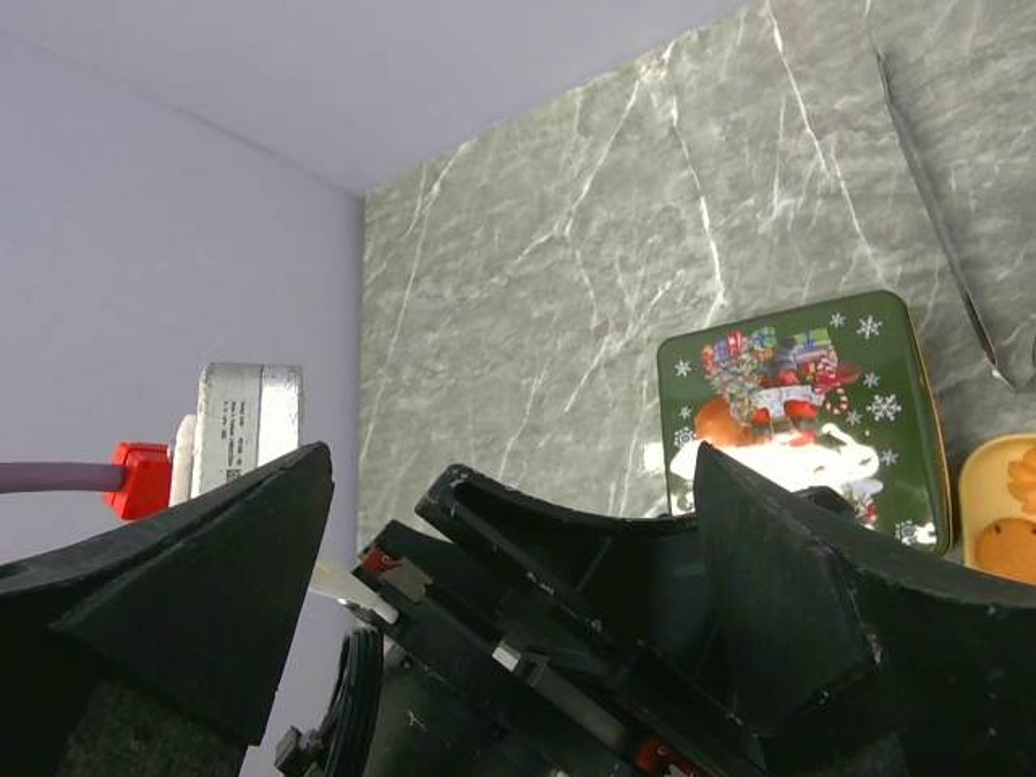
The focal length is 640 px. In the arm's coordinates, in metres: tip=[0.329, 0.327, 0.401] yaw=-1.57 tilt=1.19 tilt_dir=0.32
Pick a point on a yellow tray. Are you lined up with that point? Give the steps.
Yellow tray: at (988, 501)
Where the gripper would land if lowered vertically: (874, 499)
Gap right in the picture ~ 0.065 m
Gap up in the picture ~ -0.002 m
Picture right, in the arm's axes = (cos(yaw), sin(yaw)) = (cos(-1.57), sin(-1.57)) = (0.001, -1.000)
Picture up, in the arm's axes = (-sin(yaw), cos(yaw)) = (1.000, 0.001)
Move = gap right * picture right + gap up * picture up = 0.065 * (0.001, -1.000) + (-0.002) * (1.000, 0.001) = (-0.002, -0.065) m
Target = tip + move = (0.329, 0.327) + (-0.002, -0.065) = (0.327, 0.262) m
Distance to move = sqrt((-0.002)**2 + (-0.065)**2) = 0.065 m
Lined up (within 0.02 m)? 0.065 >= 0.02, so no
